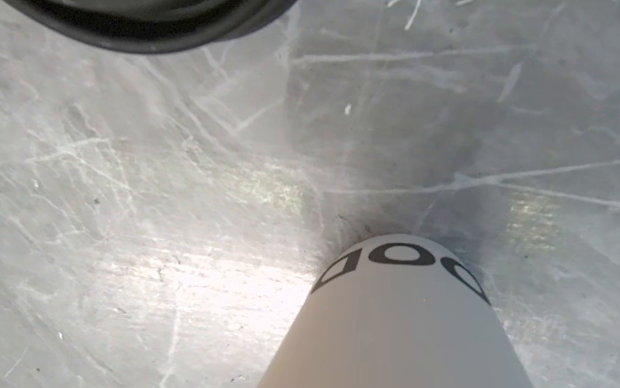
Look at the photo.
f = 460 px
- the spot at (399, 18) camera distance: 0.137 m
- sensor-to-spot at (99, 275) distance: 0.183 m
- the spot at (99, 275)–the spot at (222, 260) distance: 0.049 m
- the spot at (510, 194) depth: 0.143 m
